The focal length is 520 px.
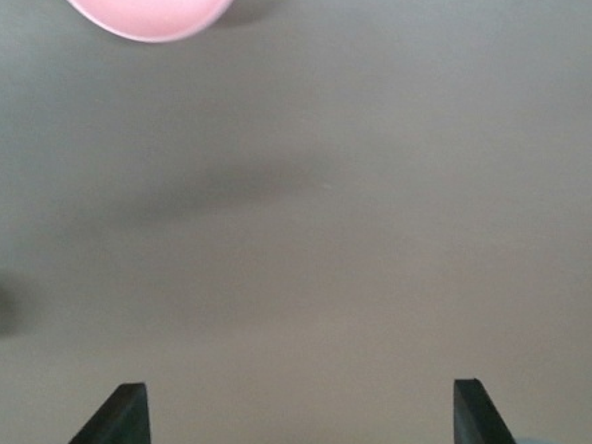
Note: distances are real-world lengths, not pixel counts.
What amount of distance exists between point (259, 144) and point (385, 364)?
26.7cm

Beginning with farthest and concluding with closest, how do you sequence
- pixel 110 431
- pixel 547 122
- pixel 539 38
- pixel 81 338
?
pixel 81 338 > pixel 547 122 > pixel 539 38 > pixel 110 431

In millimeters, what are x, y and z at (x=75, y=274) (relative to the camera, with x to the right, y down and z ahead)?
(-208, 49, 512)

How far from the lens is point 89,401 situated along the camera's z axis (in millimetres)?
582

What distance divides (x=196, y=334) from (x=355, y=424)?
0.205m

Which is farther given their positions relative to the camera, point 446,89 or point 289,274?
point 289,274

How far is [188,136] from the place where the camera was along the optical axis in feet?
1.463

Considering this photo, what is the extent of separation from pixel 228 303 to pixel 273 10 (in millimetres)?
276

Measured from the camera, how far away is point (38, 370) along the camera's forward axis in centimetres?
56.6

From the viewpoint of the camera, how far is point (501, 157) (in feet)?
1.436

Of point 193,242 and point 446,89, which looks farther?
point 193,242

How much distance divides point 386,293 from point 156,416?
291 mm

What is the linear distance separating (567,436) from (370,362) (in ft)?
0.842

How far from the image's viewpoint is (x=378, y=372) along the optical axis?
1.799 ft

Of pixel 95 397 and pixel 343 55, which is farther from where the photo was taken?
pixel 95 397

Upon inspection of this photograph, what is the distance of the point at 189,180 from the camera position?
1.520 ft

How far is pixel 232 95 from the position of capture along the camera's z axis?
0.429m

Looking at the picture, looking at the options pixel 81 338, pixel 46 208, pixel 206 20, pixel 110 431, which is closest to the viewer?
pixel 110 431

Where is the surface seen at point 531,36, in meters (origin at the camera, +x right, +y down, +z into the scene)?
(0.188, -0.148, 0.393)

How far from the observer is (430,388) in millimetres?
555

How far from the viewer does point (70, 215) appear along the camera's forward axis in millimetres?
484

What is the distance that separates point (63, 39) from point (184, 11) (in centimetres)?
10.7

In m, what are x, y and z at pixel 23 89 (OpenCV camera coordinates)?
(-0.222, -0.109, 0.435)
